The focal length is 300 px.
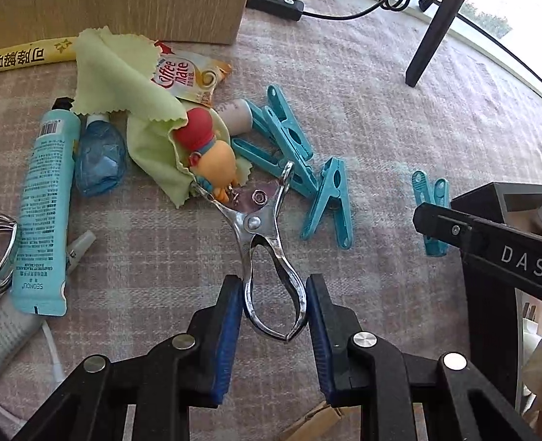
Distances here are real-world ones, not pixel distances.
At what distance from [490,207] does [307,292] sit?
0.545ft

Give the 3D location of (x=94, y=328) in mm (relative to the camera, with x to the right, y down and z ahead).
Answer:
(-86, 54, 122)

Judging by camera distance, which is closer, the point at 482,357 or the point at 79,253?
the point at 79,253

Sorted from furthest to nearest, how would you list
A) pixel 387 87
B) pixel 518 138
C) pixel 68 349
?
pixel 518 138
pixel 387 87
pixel 68 349

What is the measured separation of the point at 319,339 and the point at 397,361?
0.025 m

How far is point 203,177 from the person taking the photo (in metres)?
0.140

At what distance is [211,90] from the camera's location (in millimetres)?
153

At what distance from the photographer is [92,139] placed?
0.127m

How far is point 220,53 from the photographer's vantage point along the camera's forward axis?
0.595 feet

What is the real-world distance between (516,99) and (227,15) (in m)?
0.497

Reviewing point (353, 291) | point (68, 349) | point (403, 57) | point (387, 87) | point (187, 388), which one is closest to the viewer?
point (187, 388)

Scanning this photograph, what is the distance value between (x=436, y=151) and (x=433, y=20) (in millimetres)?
119

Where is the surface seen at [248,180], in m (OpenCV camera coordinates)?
(-0.012, -0.022, 0.164)

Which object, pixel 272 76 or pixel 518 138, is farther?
pixel 518 138

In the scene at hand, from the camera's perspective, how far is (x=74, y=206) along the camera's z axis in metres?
0.132

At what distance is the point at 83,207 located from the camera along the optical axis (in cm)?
13.4

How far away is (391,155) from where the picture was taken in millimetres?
206

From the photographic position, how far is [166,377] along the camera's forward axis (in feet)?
0.210

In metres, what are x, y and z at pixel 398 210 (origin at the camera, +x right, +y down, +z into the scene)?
(0.088, -0.006, 0.195)

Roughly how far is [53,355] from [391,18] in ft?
1.385

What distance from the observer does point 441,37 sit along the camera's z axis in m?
0.196

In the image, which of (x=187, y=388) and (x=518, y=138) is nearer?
(x=187, y=388)

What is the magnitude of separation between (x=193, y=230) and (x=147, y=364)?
3.48 inches
